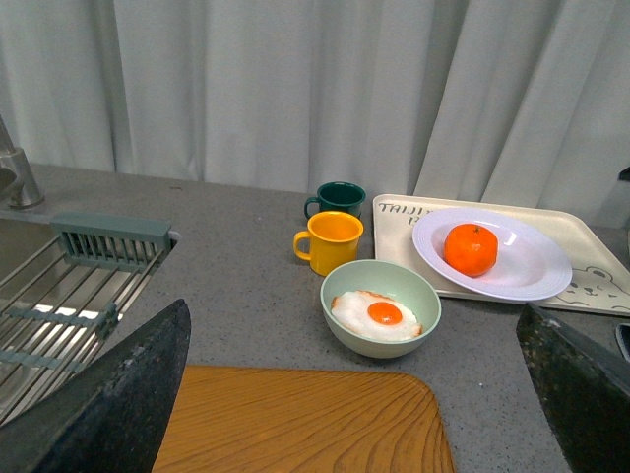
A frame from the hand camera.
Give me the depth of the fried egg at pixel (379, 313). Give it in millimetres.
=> Roughly 455 mm from the viewpoint.
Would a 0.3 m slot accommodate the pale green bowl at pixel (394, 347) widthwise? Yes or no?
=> yes
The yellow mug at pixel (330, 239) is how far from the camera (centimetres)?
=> 51.0 cm or so.
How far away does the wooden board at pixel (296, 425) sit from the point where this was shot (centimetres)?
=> Its depth is about 34.8 cm.
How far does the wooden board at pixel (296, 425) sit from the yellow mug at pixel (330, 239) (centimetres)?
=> Somewhere around 23.4 cm.
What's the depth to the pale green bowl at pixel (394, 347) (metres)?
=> Maybe 0.391 m.
